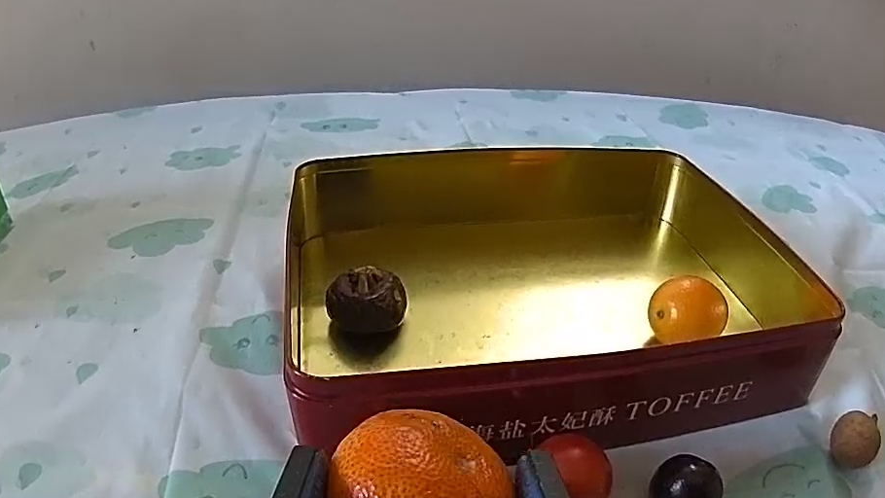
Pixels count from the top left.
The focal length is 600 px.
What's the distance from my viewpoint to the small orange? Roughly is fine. Approx. 26 cm
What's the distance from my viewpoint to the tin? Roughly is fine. Approx. 21 cm
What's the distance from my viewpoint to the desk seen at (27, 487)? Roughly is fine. Approx. 20 cm
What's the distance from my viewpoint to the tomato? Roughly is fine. Approx. 19 cm
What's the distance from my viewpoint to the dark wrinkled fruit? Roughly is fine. Approx. 27 cm
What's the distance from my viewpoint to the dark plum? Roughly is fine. Approx. 19 cm
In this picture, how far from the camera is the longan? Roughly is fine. Approx. 20 cm
